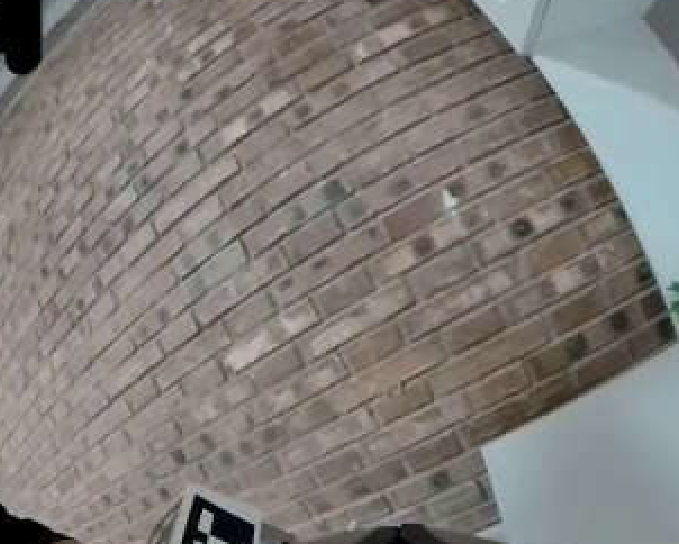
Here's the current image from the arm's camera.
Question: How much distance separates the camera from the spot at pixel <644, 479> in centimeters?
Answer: 18.6 cm.

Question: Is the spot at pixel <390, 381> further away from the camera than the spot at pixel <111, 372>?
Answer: No.

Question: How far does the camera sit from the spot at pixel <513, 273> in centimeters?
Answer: 55.5 cm.

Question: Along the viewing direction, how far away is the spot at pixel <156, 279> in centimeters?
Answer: 75.3 cm.

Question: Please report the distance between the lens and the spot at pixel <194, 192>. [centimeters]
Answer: 74.2 cm.

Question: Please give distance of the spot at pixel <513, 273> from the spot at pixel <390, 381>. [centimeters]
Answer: 29.9 cm.

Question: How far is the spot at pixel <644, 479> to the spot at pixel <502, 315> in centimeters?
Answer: 38.1 cm.

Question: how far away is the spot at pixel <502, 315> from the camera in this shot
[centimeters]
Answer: 55.3 cm.

